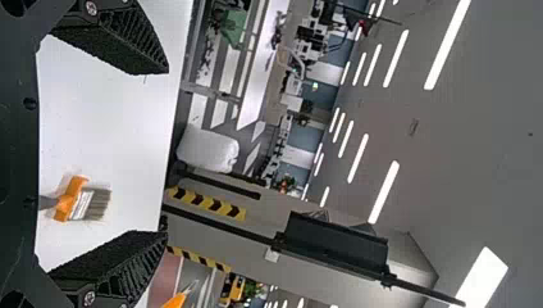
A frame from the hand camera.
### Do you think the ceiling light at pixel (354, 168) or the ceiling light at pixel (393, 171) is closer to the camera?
the ceiling light at pixel (393, 171)

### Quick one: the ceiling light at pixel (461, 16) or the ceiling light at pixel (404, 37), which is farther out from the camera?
the ceiling light at pixel (404, 37)

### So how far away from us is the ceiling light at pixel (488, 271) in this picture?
2028 mm

